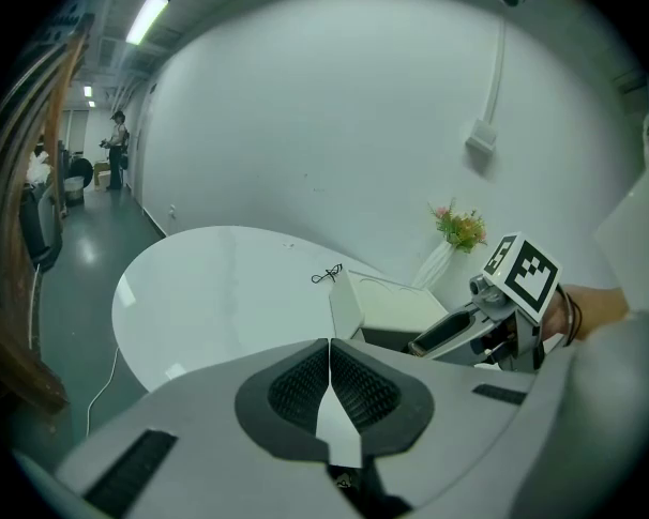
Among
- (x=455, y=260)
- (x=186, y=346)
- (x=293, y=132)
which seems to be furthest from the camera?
(x=293, y=132)

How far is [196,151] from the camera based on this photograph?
77.4 cm

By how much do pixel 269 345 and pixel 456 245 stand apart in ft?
1.649

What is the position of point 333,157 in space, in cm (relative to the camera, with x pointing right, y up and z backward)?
(3.2, 36.8, -52.6)

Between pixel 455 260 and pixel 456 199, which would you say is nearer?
pixel 456 199

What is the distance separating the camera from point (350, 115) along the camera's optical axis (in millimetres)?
452

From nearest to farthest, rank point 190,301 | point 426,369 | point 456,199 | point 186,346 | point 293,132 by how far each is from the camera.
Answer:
point 426,369
point 186,346
point 190,301
point 456,199
point 293,132

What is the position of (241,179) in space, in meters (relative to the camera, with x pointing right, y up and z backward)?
(-0.410, 0.396, -0.701)

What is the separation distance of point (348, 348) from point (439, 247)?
46.3 centimetres

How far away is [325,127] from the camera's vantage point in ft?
1.638

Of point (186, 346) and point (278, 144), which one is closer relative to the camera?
point (186, 346)

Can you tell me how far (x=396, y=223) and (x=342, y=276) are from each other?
1.067ft

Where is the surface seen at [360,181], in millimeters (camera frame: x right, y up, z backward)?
(123, 271, -519)

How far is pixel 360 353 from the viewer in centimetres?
8.5

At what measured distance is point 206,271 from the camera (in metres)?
0.284

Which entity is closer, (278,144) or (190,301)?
(190,301)

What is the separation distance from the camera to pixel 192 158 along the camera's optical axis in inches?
31.84

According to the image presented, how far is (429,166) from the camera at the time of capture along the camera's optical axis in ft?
1.376

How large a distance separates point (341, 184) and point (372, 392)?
588 mm

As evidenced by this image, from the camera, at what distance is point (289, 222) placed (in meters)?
0.669

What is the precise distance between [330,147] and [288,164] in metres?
0.185

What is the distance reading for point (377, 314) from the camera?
0.247 m

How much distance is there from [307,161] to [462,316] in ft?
2.131
